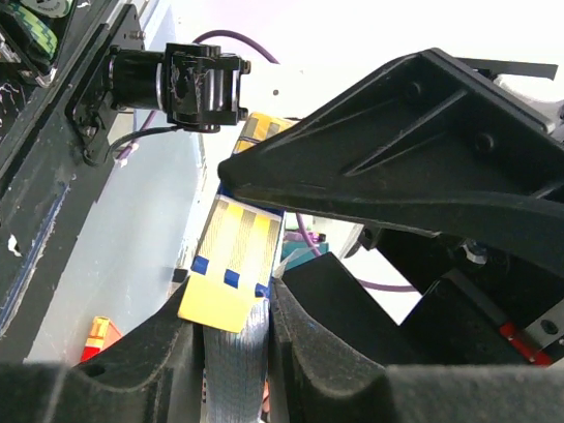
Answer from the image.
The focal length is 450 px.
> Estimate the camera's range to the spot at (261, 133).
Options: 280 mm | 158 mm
158 mm
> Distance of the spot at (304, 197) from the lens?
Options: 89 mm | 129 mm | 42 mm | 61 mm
129 mm
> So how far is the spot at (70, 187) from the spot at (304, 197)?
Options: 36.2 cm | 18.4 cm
36.2 cm
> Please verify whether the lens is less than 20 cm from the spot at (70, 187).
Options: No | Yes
No
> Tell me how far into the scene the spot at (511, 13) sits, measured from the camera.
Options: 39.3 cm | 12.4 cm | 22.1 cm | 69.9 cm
69.9 cm
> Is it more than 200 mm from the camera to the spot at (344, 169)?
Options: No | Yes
No
